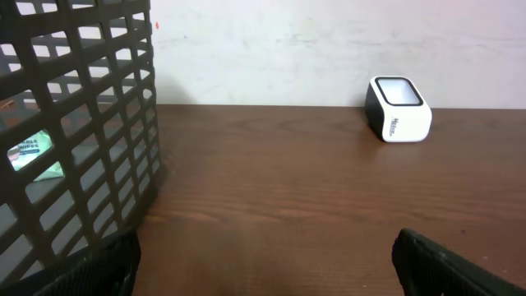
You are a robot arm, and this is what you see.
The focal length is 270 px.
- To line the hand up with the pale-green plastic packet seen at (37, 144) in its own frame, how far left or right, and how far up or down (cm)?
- 28.1cm to the left and 6.6cm down.
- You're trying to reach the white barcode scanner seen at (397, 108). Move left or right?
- Right.
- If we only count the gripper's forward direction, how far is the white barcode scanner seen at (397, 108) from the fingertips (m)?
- 0.367m.
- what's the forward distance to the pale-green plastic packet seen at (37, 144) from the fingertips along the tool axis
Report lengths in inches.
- 8.8in.
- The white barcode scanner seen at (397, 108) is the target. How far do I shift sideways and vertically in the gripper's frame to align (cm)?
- 22.5cm to the right and 6.5cm down.
